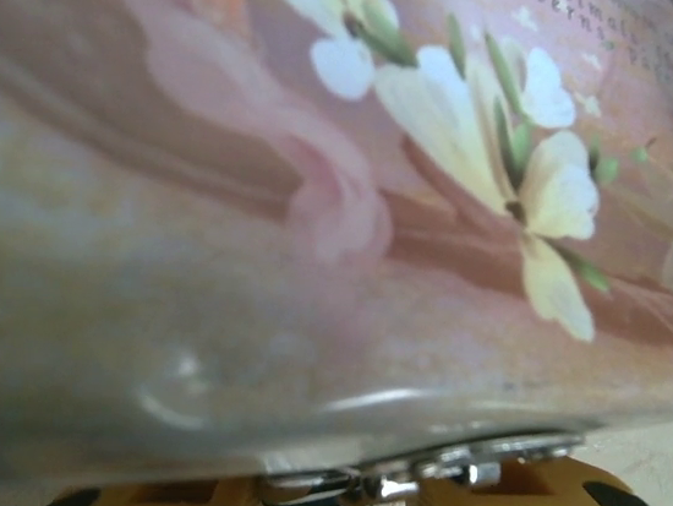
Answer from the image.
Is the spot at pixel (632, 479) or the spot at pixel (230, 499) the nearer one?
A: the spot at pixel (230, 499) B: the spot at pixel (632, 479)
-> A
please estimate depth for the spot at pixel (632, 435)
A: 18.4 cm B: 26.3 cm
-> A
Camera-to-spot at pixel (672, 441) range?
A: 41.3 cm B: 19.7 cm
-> B
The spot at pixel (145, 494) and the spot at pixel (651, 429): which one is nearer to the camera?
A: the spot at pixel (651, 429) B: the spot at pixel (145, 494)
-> B
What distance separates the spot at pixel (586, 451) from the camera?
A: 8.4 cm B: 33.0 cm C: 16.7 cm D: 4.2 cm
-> C
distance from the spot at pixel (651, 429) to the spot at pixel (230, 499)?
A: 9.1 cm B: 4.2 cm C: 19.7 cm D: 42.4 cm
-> C
